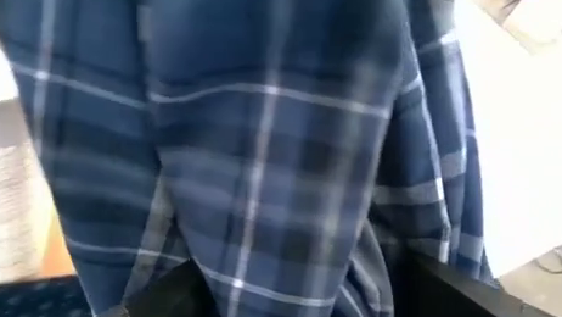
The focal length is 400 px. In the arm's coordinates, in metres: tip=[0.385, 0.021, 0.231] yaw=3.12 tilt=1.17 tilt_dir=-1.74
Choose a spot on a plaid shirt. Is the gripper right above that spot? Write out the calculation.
Plaid shirt: pixel (279, 228)
Going straight down, the gripper lands at: (310, 272)
Error right in the picture ~ -0.019 m
Error up in the picture ~ -0.011 m, ignoring height (the point only appears above the landing spot because of the viewpoint)
Picture right, in the arm's axes = (cos(yaw), sin(yaw)) = (cos(3.12), sin(3.12)) = (-1.000, 0.022)
Picture up, in the arm's axes = (-sin(yaw), cos(yaw)) = (-0.022, -1.000)
Move = error right * picture right + error up * picture up = -0.019 * (-1.000, 0.022) + (-0.011) * (-0.022, -1.000) = (0.019, 0.011) m
Goal = tip + move = (0.385, 0.021) + (0.019, 0.011) = (0.404, 0.032) m
Length of the move = sqrt(0.019**2 + 0.011**2) = 0.022 m
Lined up (within 0.02 m)? 0.022 >= 0.02, so no
